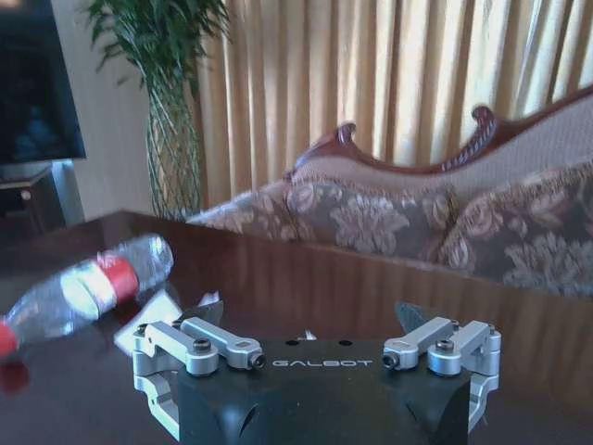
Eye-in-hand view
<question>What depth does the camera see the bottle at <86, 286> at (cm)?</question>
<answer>39.3 cm</answer>
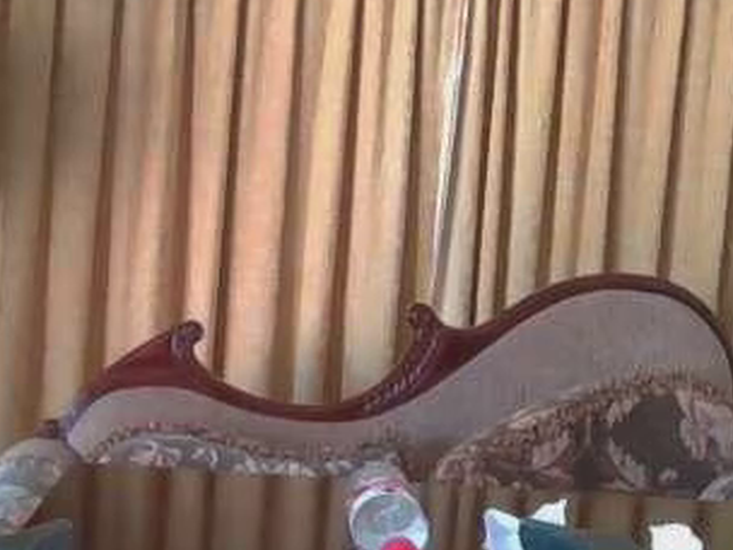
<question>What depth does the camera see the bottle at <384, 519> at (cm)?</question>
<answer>83.6 cm</answer>
